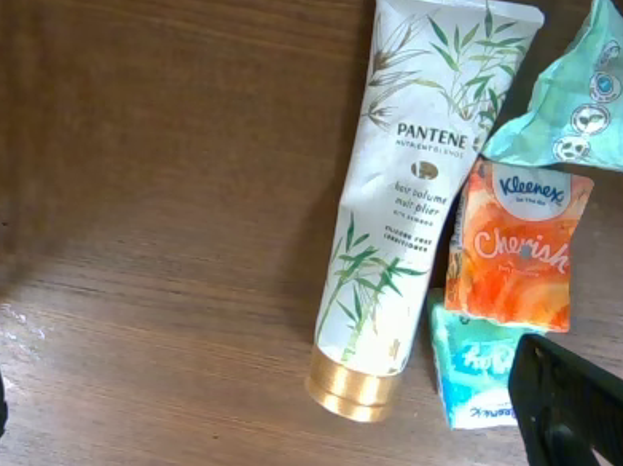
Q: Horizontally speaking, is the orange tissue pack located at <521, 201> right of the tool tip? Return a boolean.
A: True
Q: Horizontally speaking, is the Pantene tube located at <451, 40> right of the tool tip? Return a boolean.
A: True
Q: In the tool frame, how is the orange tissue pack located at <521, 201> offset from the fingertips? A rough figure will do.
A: Right by 12 cm, then down by 4 cm, then forward by 14 cm
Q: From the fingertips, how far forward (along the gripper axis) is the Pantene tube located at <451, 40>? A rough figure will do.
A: 17 cm
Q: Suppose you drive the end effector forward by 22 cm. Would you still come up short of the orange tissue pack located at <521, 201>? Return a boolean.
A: False
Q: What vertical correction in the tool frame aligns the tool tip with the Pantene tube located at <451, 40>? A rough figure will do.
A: Up by 3 cm
